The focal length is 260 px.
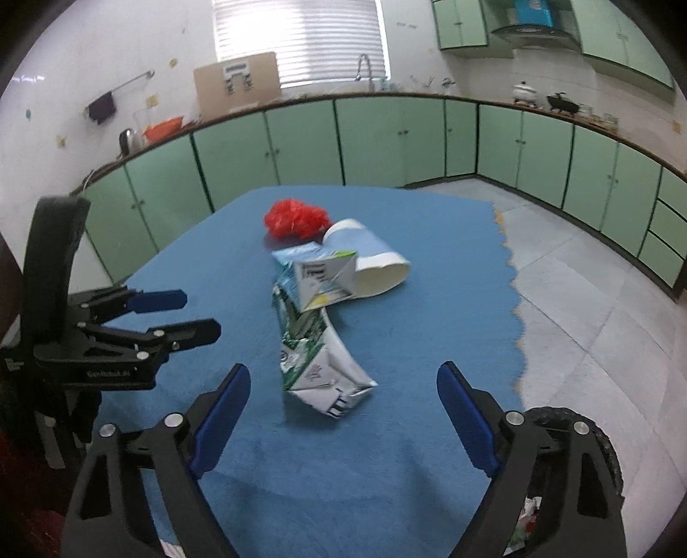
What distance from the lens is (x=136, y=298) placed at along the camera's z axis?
0.571 feet

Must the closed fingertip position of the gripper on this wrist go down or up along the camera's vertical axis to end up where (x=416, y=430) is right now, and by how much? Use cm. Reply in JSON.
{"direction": "down", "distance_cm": 5.2}

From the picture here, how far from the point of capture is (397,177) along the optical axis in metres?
1.825

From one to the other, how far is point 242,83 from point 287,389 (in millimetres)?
1860

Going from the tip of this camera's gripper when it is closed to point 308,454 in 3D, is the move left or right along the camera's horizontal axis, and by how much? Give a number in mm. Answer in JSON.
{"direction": "left", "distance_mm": 23}

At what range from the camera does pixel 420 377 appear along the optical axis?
6.97 inches

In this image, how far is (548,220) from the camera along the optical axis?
1415mm

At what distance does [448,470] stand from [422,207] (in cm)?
37.7

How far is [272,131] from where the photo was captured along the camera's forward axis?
1311mm

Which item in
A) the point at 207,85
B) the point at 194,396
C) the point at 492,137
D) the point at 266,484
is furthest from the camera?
the point at 492,137

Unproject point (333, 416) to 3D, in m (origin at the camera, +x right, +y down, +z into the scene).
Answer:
(-0.006, 0.076, 0.149)

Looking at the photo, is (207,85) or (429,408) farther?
(207,85)

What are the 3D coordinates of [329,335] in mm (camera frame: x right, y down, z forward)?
(-9, 28, 171)

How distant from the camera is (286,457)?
142 mm

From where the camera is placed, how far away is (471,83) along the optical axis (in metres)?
2.017

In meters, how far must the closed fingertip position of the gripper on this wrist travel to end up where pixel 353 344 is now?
0.080

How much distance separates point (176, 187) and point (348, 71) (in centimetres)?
166.3

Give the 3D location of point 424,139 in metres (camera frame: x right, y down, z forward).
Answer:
(0.625, -1.181, 1.717)

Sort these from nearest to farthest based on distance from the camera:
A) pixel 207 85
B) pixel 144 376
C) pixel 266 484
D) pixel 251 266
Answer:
1. pixel 144 376
2. pixel 266 484
3. pixel 251 266
4. pixel 207 85

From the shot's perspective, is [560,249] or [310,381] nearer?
[310,381]

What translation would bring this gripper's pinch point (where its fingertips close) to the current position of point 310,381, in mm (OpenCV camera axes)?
(-20, 14, 15)

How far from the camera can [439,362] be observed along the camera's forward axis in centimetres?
18.4

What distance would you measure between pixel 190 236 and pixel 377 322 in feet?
1.354

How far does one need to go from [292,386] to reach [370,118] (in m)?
1.819

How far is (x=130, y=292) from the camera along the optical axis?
17.2cm

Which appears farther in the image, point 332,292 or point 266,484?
point 332,292

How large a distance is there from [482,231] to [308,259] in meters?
0.255
